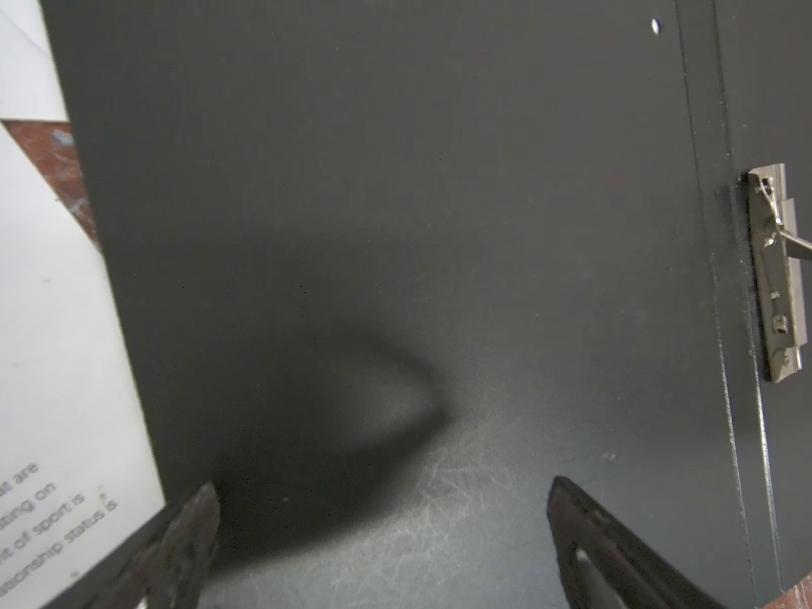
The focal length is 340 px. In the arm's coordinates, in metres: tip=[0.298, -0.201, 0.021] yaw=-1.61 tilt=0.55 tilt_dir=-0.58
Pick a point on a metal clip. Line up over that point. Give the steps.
Metal clip: at (778, 248)
Where the gripper would land: (360, 471)
Offset right in the image ≈ 0.201 m
Offset up in the image ≈ 0.076 m
Image right, in the arm's axes = (cos(yaw), sin(yaw)) = (cos(-1.61), sin(-1.61)) = (-0.039, -0.999)
Image up, in the arm's axes = (-sin(yaw), cos(yaw)) = (0.999, -0.039)
Move = offset right × image right + offset up × image up = 0.201 × (-0.039, -0.999) + 0.076 × (0.999, -0.039) = (0.068, -0.204) m
Goal = tip + move = (0.298, -0.201) + (0.068, -0.204) = (0.366, -0.405) m
Distance to move = √(0.068² + (-0.204)²) = 0.215 m
Lined up before the move (within 0.02 m)? 0.215 ≥ 0.02, so no
